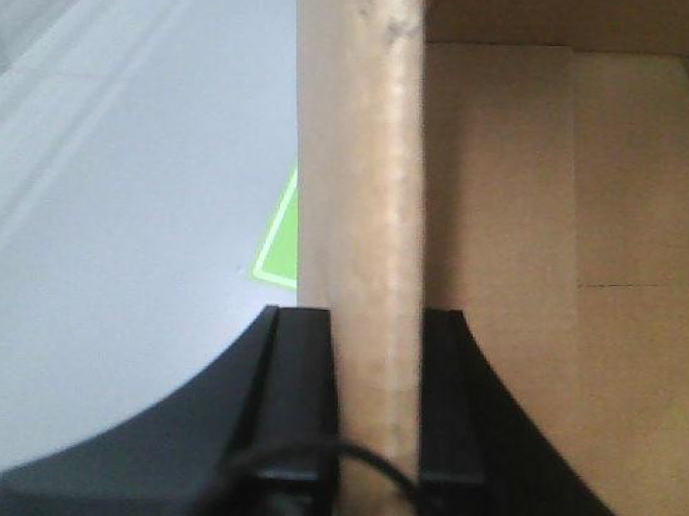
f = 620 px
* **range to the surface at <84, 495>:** 2.3 in
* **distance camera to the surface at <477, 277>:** 12.6 in
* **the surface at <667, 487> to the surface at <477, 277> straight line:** 6.1 in
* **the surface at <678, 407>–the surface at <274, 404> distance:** 12.7 in
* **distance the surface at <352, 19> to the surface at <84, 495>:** 2.9 in
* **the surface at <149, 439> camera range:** 2.8 in
